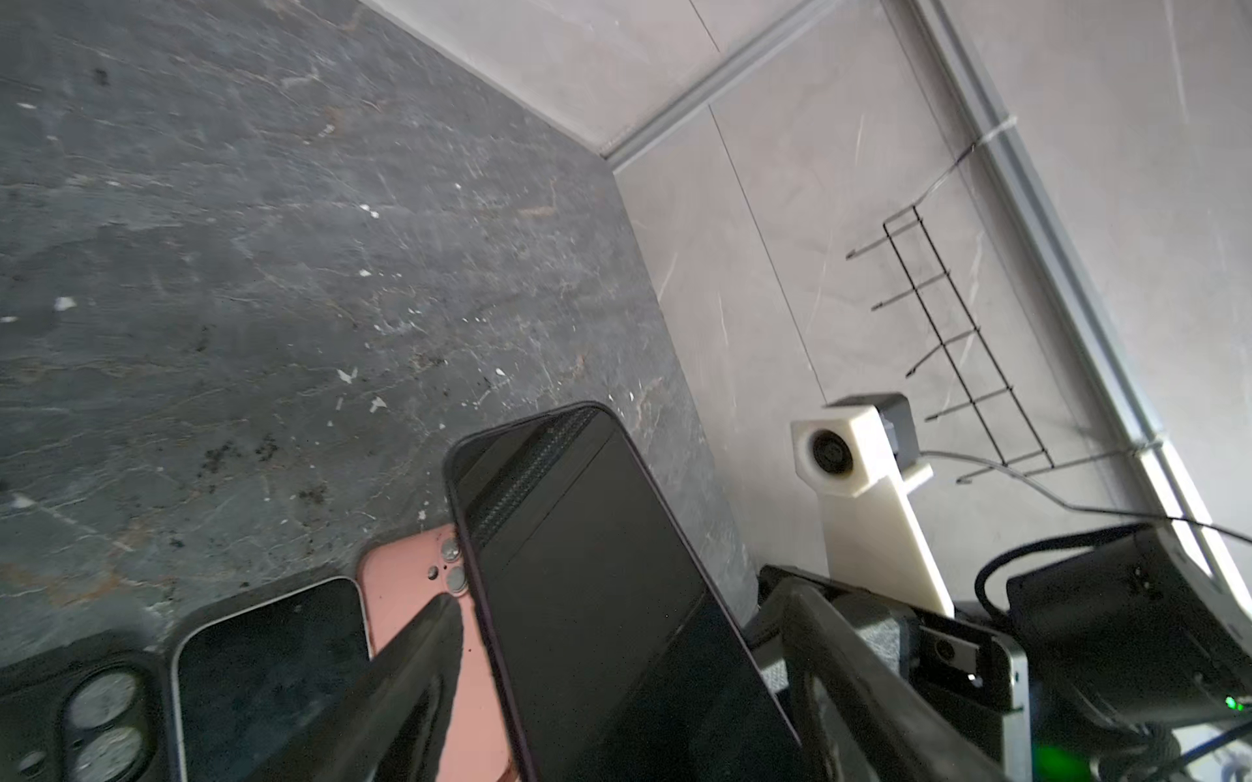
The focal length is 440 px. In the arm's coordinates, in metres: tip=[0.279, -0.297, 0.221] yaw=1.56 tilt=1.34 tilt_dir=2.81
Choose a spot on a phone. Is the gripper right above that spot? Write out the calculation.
Phone: pixel (415, 568)
Spot straight below the gripper: (254, 698)
Gap right in the picture: about 0.053 m
Gap up in the picture: about 0.065 m
Picture right, in the arm's axes = (cos(yaw), sin(yaw)) = (cos(1.56), sin(1.56)) = (0.011, 1.000)
Picture up, in the arm's axes = (-sin(yaw), cos(yaw)) = (-1.000, 0.011)
Move = gap right * picture right + gap up * picture up = 0.053 * (0.011, 1.000) + 0.065 * (-1.000, 0.011) = (-0.064, 0.054) m
New position = tip + move = (0.279, -0.297) + (-0.064, 0.054) = (0.215, -0.243) m
Distance to move = sqrt((-0.064)^2 + 0.054^2) = 0.084 m
Lined up (within 0.02 m)? 0.084 >= 0.02, so no
